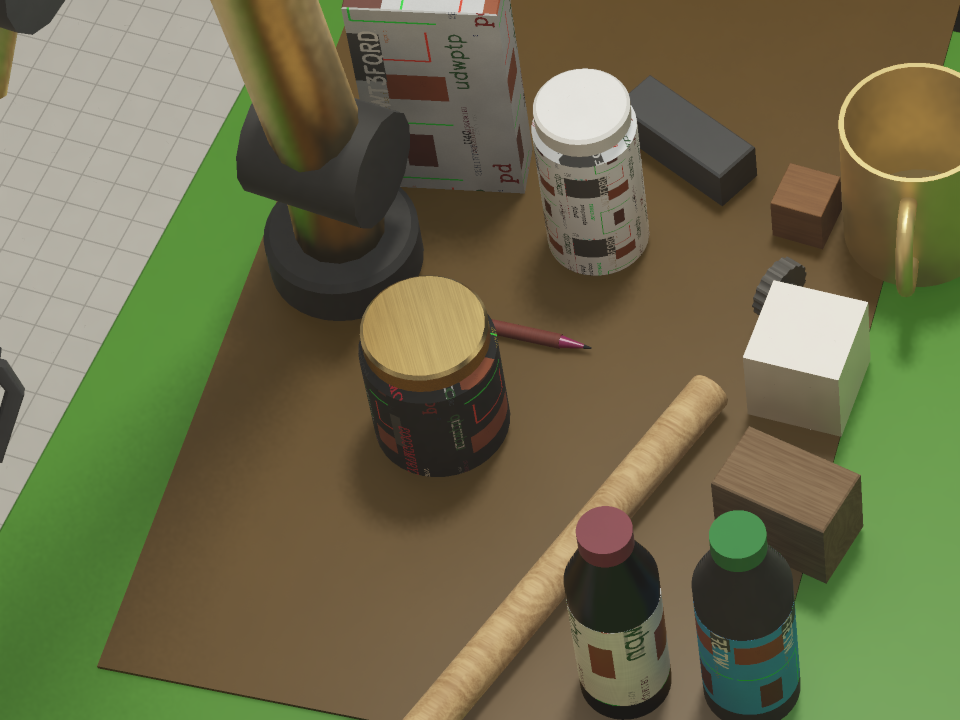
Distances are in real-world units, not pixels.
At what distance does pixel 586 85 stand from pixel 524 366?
17.3 centimetres

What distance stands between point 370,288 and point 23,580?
0.266m

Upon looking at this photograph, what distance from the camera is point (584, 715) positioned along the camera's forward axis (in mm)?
2193

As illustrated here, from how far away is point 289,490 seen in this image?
2301 millimetres

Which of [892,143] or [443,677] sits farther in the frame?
[892,143]

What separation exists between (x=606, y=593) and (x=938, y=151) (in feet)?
1.379

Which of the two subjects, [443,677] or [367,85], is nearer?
[443,677]

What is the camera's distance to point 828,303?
7.441 ft

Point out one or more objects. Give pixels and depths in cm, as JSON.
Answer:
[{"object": "jar", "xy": [590, 172], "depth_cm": 228.0}, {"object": "bottle", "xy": [616, 617], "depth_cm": 210.2}]

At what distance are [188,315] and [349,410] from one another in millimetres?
126

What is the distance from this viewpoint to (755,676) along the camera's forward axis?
2133 millimetres

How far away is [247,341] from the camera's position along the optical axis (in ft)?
7.763

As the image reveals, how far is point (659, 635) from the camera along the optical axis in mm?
2143

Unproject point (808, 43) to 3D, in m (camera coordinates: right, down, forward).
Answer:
(0.203, -0.195, 2.454)

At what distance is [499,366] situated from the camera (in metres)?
2.257

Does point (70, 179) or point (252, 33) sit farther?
point (70, 179)

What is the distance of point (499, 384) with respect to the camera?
226.2 cm

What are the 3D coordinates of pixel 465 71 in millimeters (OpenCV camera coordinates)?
(-8, -168, 2320)
